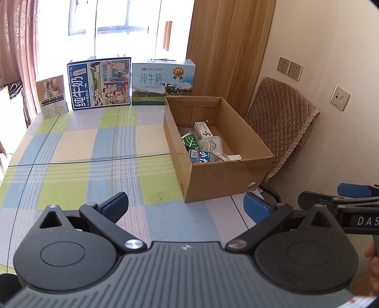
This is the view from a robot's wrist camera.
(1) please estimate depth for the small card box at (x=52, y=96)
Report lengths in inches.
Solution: Estimated at 22.4 inches.
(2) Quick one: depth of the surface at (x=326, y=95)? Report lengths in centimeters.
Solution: The depth is 59.3 centimeters.
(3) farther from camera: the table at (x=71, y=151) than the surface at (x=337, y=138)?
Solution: no
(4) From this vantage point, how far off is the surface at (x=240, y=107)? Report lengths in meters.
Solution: Maybe 1.126 meters.
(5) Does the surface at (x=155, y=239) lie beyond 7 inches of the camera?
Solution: yes
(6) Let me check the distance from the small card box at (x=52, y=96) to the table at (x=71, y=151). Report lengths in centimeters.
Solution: Close to 31.5 centimeters.
